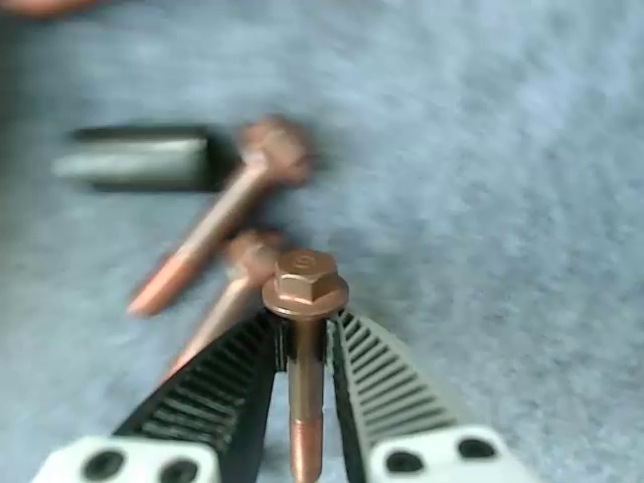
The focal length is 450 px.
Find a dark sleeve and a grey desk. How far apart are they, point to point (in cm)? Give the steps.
Dark sleeve: at (141, 158), depth ≈ 12.1 cm
Grey desk: at (503, 151), depth ≈ 11.6 cm
Difference in the image plane ≈ 9.4 cm
Depth difference = 12.1 - 11.6 = 0.5 cm
Total distance = sqrt(difference in the image plane^2 + depth difference^2) = sqrt(9.4^2 + 0.5^2) = 9.4 cm
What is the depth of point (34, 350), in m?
0.16
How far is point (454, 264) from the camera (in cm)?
12.7
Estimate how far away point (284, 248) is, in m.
0.13
